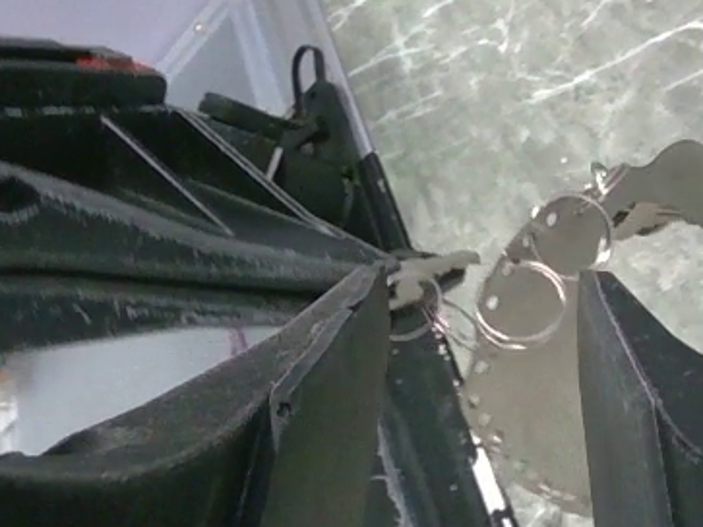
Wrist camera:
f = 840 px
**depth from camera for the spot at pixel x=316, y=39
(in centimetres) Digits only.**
64.8

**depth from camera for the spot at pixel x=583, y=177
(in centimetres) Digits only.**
44.2

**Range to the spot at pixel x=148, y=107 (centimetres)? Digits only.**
22.5

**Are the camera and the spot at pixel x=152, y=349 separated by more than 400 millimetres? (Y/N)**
Y

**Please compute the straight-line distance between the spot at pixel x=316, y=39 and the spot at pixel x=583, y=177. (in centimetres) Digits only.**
28.4

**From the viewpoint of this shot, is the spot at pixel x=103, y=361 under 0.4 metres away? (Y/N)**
N

